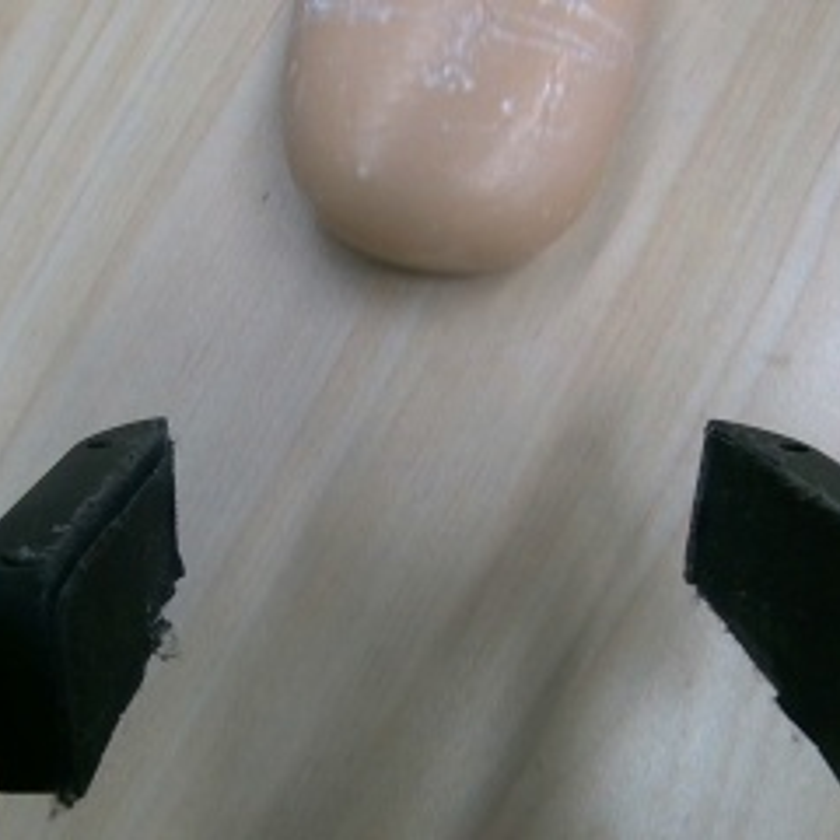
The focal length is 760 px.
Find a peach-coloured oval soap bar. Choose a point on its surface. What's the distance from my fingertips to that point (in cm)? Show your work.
Where the fingertips would meet: pixel (432, 470), depth ≈ 11.4 cm
Peach-coloured oval soap bar: pixel (456, 96), depth ≈ 11.4 cm
Forward = object depth − fingertip depth = 11.4 − 11.4 = 0.0 cm
Right of the fingertips ≈ 0.4 cm
Down from the fingertips ≈ -5.6 cm
Total distance = √(forward² + right² + down²) = √(0.0² + 0.4² + (-5.6)²) = 5.6 cm
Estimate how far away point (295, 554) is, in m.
0.133
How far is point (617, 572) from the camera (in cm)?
12.8
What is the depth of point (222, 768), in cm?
13.0
